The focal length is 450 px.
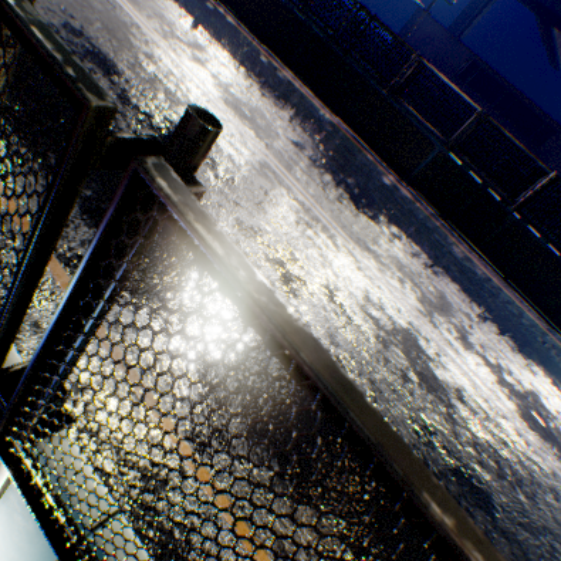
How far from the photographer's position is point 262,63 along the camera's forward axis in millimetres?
14402

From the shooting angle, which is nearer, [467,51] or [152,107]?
[152,107]

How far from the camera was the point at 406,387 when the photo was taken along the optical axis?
6.45 m

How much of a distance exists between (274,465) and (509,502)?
3.79 meters

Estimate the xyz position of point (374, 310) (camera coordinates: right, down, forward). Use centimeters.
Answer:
(142, 50, 746)

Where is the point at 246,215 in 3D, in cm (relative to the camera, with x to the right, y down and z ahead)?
(-56, -96, 696)

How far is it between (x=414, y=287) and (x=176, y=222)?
8.86 m

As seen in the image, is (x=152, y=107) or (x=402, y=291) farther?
(x=402, y=291)

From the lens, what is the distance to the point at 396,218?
11.8 m

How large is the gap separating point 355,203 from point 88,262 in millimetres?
10023

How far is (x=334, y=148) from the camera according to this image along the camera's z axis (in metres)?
12.7

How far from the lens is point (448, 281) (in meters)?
10.8

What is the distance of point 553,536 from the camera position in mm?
6192

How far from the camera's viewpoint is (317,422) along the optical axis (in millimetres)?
757

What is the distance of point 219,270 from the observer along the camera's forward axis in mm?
799

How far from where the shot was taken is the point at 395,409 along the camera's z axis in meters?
5.88

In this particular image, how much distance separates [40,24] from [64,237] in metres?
3.69

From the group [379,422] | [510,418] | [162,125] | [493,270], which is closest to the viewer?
[379,422]

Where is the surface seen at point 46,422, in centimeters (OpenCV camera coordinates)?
(-88, 54, 157)

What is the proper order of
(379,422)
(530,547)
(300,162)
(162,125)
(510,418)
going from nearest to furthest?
(379,422) < (530,547) < (162,125) < (510,418) < (300,162)

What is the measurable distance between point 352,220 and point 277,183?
77.8 inches

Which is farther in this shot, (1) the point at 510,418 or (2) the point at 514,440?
(1) the point at 510,418

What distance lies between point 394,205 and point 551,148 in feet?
98.4
